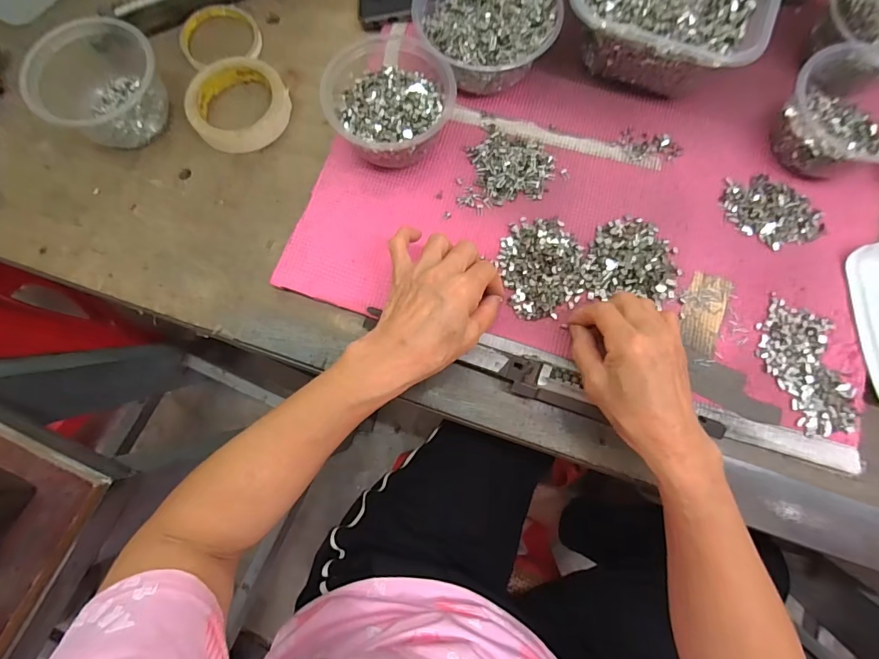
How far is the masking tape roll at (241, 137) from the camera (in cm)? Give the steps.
Endpoints: (183, 104), (292, 104)
True span ≈ 11.0 cm
Span in pixels = 292 - 183 = 109 px
Focal length ≈ 430 px
Distance from the camera = focal length * true span / span in pixels = 430 * 11.0 / 109 = 43.4 cm
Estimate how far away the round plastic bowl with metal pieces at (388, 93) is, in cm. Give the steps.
Endpoints: (319, 101), (455, 101)
True span ≈ 12.7 cm
Span in pixels = 455 - 319 = 136 px
Distance from the camera = focal length * true span / span in pixels = 430 * 12.7 / 136 = 40.2 cm
